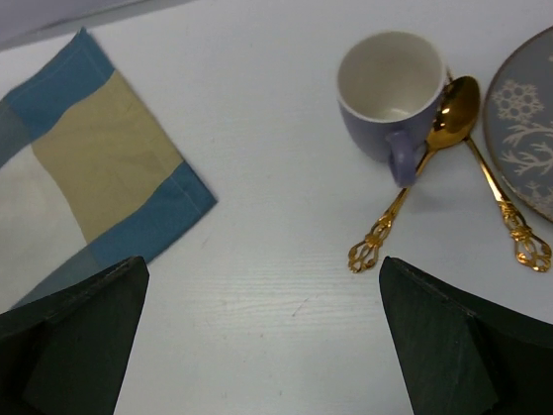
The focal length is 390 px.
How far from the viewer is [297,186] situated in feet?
1.30

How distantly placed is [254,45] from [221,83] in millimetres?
62

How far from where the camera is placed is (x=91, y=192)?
459mm

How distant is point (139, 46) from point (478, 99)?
42.0 cm

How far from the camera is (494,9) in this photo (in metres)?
0.40

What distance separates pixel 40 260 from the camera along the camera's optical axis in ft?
1.46

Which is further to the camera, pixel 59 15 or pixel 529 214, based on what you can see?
pixel 59 15

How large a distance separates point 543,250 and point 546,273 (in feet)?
0.06

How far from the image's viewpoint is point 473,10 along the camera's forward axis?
40.6 centimetres

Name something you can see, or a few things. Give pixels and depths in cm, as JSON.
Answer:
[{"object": "cup", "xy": [390, 82], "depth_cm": 33.8}]

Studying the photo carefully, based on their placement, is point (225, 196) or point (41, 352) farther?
point (225, 196)

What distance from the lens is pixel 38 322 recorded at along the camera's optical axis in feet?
0.27

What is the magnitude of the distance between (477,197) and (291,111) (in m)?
0.20

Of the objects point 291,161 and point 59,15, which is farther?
point 59,15

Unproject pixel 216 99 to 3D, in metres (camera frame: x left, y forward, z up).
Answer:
(0.071, 0.457, 0.127)

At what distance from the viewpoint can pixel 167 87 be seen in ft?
1.58

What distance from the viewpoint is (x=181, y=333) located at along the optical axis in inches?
14.96

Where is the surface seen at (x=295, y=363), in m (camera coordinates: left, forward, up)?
(-0.016, 0.344, -0.138)
